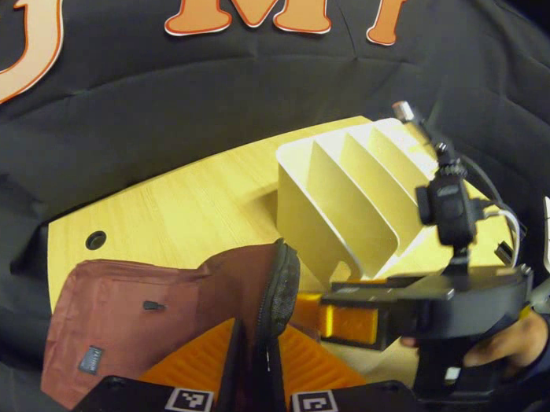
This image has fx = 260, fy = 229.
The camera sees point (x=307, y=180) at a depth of 0.49 metres.
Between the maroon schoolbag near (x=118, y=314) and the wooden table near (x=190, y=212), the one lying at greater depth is the wooden table.
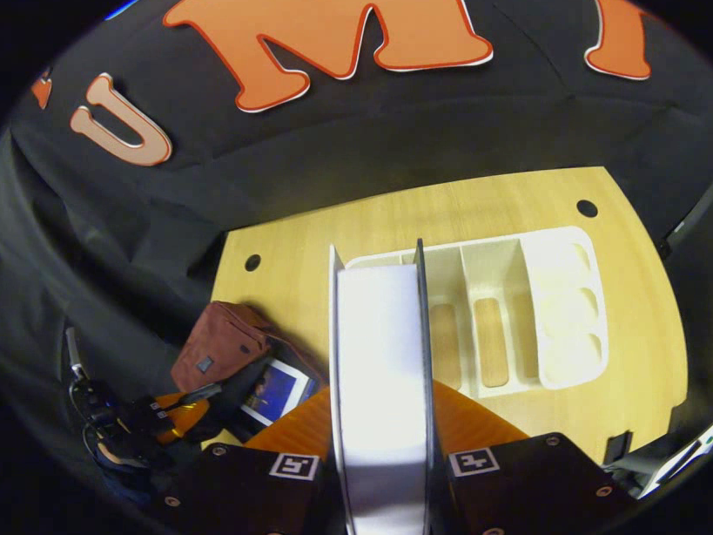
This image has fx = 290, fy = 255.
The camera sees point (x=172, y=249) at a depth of 0.71 metres.
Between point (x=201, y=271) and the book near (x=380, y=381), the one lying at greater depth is point (x=201, y=271).
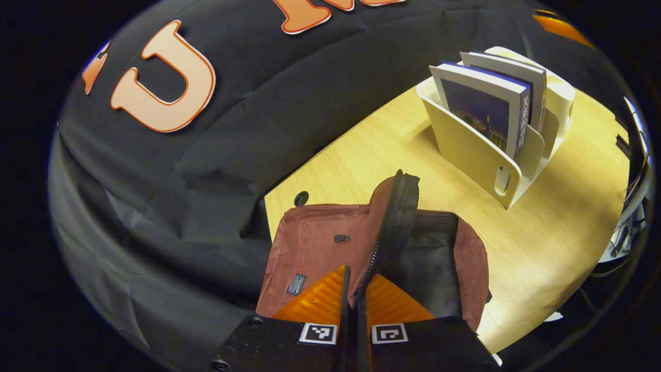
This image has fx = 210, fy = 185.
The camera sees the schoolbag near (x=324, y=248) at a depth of 0.36 metres.
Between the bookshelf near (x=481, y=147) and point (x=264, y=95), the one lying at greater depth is point (x=264, y=95).
